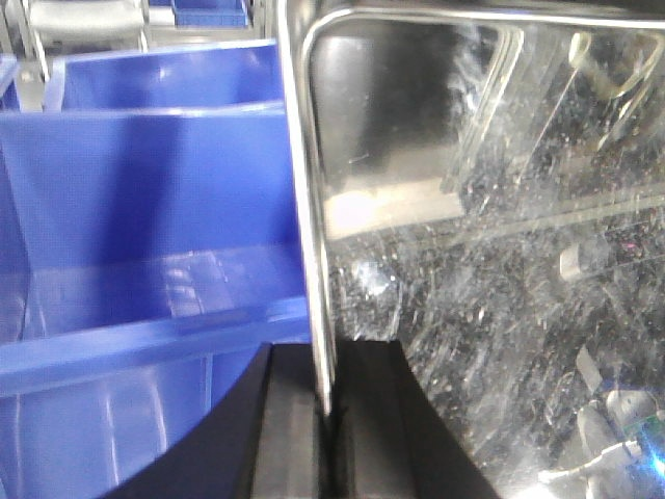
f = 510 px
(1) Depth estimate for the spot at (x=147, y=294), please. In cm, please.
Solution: About 51.5 centimetres
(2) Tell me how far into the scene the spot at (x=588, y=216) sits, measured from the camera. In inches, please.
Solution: About 8.1 inches
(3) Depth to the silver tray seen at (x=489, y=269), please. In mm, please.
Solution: About 185 millimetres
